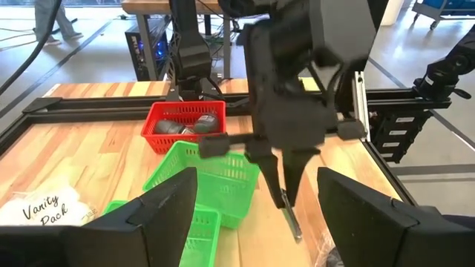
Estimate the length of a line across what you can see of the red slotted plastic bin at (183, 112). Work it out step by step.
Physical size ≈ 15.4 cm
Opposite edges: (142, 128), (225, 126)
Apparent size = sqrt((225 - 142)^2 + (128 - 126)^2) = 83 px
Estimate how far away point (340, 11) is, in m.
0.17
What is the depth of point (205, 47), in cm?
47.1
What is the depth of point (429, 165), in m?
1.55
